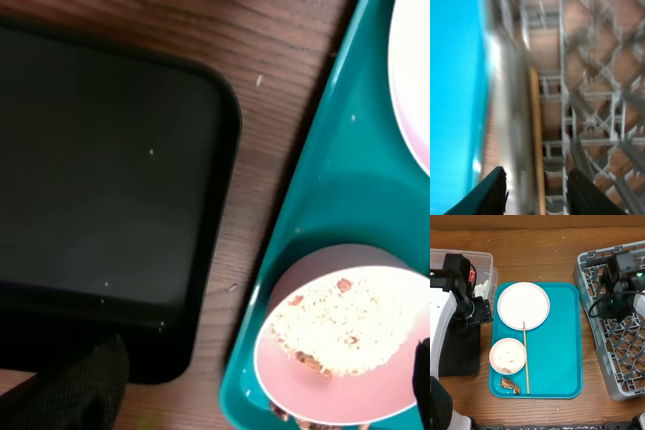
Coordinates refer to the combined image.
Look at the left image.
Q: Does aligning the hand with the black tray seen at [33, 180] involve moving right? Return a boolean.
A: false
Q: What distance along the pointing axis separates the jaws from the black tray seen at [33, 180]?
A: 0.128m
